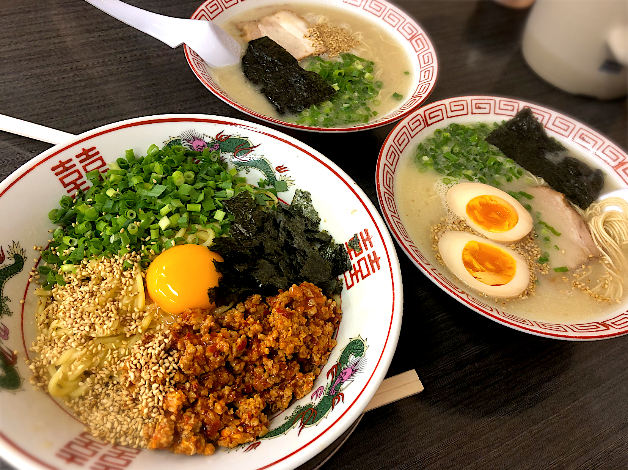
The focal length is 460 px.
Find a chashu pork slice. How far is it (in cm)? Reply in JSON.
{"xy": [283, 32], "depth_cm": 38.6}
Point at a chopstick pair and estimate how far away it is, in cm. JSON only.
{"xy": [396, 389], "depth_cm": 23.0}
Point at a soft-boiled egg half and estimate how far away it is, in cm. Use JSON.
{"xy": [485, 264], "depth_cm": 27.3}
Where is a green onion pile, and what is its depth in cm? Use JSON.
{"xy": [144, 208], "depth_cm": 24.8}
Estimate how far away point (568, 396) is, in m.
0.25
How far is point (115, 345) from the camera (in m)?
0.22
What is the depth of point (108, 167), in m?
0.25
